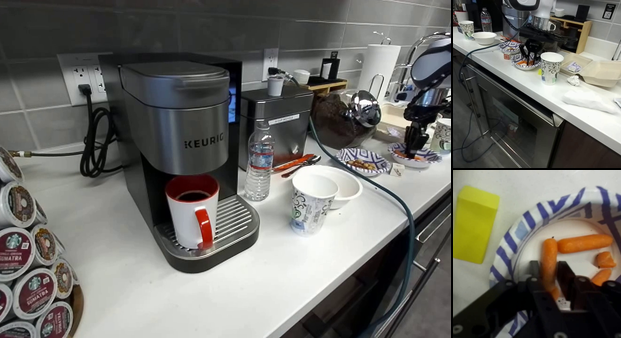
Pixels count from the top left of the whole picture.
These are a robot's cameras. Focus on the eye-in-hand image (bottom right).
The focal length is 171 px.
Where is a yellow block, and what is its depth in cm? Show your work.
Location: (474, 226)
Edges: (462, 259), (481, 190)
Apparent size = √((481 − 462)² + (259 − 190)²) = 72 px
Real size ≈ 6.3 cm
Depth = focal length × real size ÷ apparent size = 171 × 6.3 ÷ 72 = 15.0 cm
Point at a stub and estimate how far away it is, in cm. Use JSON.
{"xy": [606, 260], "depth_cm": 16.6}
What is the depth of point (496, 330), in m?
0.103
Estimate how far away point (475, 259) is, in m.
0.156
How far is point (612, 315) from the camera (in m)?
0.084
